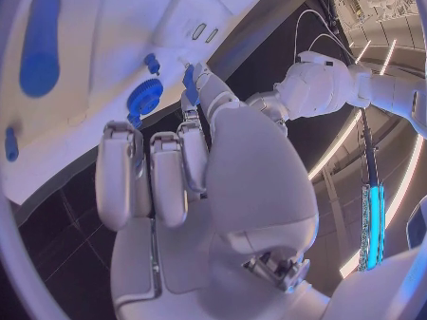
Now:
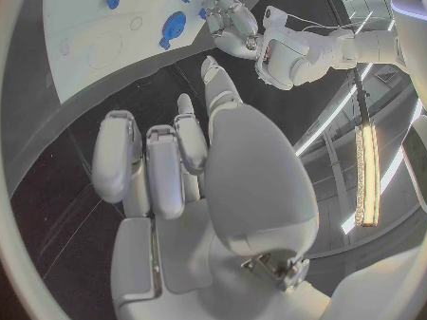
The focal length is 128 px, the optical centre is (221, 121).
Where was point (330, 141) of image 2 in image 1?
[329, 176]
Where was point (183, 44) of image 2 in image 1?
[167, 103]
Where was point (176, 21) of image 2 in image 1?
[146, 93]
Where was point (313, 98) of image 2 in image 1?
[315, 141]
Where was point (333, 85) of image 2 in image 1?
[336, 126]
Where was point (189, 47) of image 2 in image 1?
[176, 102]
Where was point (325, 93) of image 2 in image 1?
[328, 135]
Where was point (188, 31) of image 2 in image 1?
[172, 92]
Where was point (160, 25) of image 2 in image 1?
[122, 102]
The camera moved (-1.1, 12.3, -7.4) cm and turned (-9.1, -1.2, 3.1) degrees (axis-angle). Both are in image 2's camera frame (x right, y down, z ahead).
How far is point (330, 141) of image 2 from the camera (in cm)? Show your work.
Match in image 1: (329, 176)
Lens distortion: too large to triangulate
Estimated depth: about 207.6 cm
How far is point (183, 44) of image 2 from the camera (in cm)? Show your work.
Match in image 1: (167, 103)
Lens distortion: too large to triangulate
Estimated depth: about 37.5 cm
